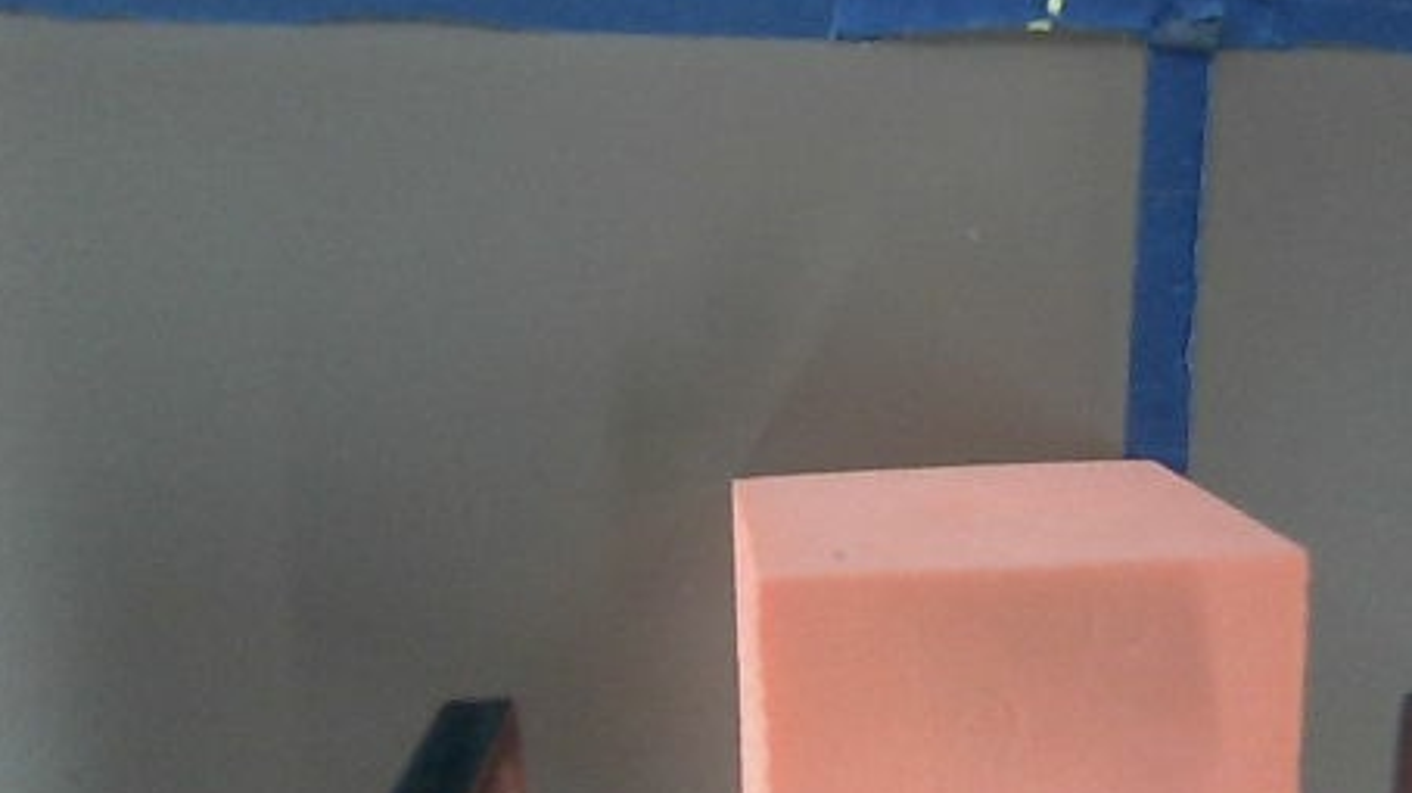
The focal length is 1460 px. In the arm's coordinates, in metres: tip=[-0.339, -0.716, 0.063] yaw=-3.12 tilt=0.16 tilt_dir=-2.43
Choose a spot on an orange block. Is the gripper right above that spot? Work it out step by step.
Orange block: pixel (1021, 676)
Spot straight below the gripper: (954, 736)
Offset right in the image ≈ 0.006 m
Offset up in the image ≈ 0.008 m
Image right, in the arm's axes = (cos(yaw), sin(yaw)) = (cos(-3.12), sin(-3.12)) = (-1.000, -0.022)
Image up, in the arm's axes = (-sin(yaw), cos(yaw)) = (0.022, -1.000)
Move = offset right · image right + offset up · image up = 0.006 · (-1.000, -0.022) + 0.008 · (0.022, -1.000) = (-0.006, -0.008) m
Goal = tip + move = (-0.339, -0.716) + (-0.006, -0.008) = (-0.345, -0.724) m
Length of the move = √((-0.006)² + (-0.008)²) = 0.010 m
Lined up (within 0.02 m)? 0.010 < 0.02, so yes
